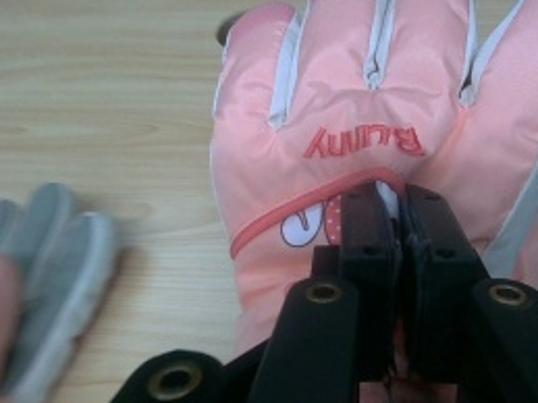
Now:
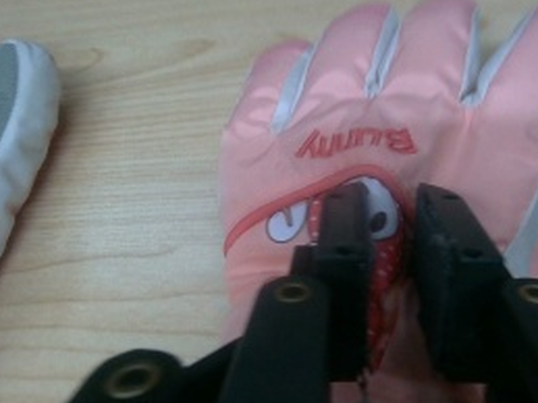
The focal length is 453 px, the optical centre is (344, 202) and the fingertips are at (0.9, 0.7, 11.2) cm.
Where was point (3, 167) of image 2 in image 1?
[73, 312]
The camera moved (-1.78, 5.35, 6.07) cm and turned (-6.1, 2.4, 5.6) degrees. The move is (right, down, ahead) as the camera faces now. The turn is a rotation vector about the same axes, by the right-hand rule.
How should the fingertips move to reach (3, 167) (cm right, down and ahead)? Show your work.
Same point in image 1: (73, 312)
Lens distortion: small
Without the rotation = (73, 312) rotated by (6.1, -2.4, -5.6) degrees = (63, 291)
Parallax in y = 291 - 167 = 124 px
Pixels from centre = 291 - 202 = 89 px
Depth = (focal length × move down - pixels from centre × move ahead) / parallax = (453 × 5.35 - 89 × 6.07) / 124 = (2423.55 - 540.23) / 124 = 1883.32 / 124 = 15.2 cm
Right of the camera ≈ -11.6 cm
Down from the camera ≈ -1.2 cm
Offset = (right, down, depth) - fingertips = (-11.6, -1.2, 15.2) - (0.9, 0.7, 11.2) = (-12.5, -1.9, 4.0) cm
If I closed now, would that point be between the fingertips? no
